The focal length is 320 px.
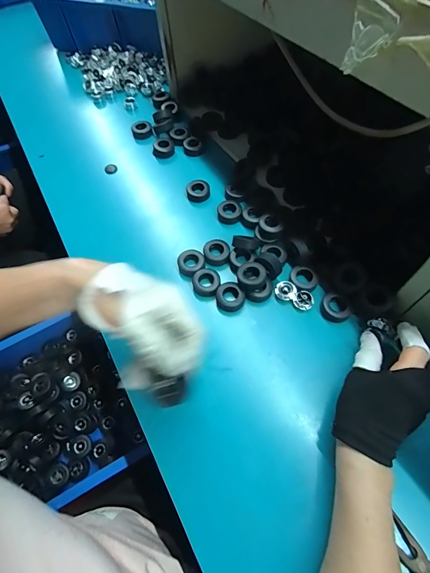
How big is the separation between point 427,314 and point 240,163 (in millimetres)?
344

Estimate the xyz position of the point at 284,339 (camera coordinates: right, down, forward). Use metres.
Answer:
(0.083, 0.064, 0.383)

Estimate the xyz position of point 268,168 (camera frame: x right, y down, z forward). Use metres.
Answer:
(0.086, -0.190, 0.509)

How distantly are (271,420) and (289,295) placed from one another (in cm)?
15.0

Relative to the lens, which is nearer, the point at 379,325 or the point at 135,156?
the point at 379,325

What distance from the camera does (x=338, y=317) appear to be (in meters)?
0.385

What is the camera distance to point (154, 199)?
0.514 m

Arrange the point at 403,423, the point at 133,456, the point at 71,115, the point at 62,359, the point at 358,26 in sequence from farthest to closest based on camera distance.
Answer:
the point at 71,115, the point at 62,359, the point at 133,456, the point at 403,423, the point at 358,26

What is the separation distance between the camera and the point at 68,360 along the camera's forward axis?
2.077ft

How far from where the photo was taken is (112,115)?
0.631 m

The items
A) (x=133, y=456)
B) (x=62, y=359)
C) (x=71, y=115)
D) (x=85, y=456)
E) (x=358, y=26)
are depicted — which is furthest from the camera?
(x=71, y=115)

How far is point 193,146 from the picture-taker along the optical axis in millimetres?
561

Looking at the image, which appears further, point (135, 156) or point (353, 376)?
point (135, 156)

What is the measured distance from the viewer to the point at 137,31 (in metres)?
0.646

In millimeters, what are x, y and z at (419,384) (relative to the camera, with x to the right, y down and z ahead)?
(184, 88, 286)

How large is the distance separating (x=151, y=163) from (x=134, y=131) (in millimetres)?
73

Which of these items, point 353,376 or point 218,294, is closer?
point 353,376

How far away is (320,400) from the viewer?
34.4 centimetres

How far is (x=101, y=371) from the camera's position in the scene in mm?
633

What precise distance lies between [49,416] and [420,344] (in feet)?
1.891

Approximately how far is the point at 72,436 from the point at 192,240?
414 millimetres

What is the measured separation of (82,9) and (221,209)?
56.6cm

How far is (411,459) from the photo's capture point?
33.1cm
